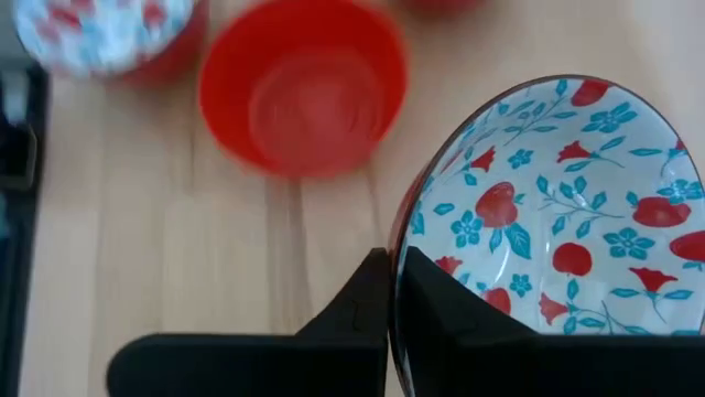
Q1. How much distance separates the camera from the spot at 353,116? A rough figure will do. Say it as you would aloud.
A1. twenty-three centimetres

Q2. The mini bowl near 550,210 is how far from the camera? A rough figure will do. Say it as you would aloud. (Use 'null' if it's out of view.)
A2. fifteen centimetres

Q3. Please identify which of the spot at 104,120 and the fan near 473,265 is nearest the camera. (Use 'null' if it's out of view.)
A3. null

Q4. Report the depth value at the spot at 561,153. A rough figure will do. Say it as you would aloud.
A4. fourteen centimetres

